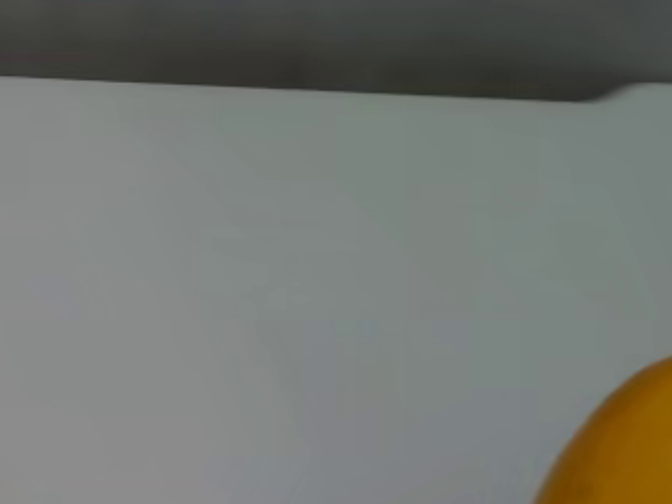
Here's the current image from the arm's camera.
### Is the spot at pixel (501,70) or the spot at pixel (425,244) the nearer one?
The spot at pixel (425,244).

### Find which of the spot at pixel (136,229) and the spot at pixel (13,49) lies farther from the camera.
The spot at pixel (13,49).

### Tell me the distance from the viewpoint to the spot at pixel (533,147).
546 millimeters.

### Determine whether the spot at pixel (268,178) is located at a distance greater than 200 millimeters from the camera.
Yes.

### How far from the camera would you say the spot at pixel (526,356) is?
429 millimeters.

